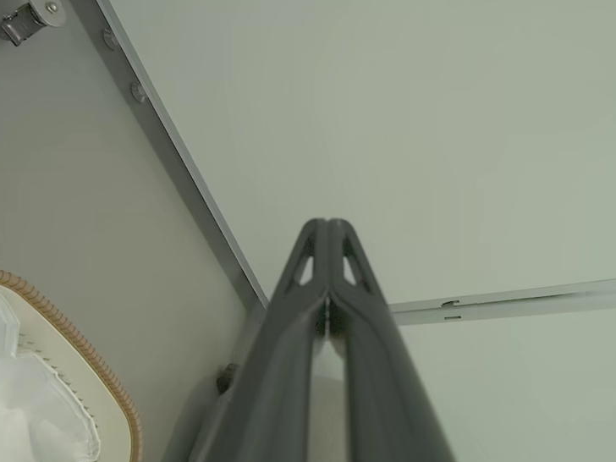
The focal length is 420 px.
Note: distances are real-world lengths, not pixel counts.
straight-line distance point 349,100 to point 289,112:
98 millimeters.
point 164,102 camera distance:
692 millimeters.
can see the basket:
YES.
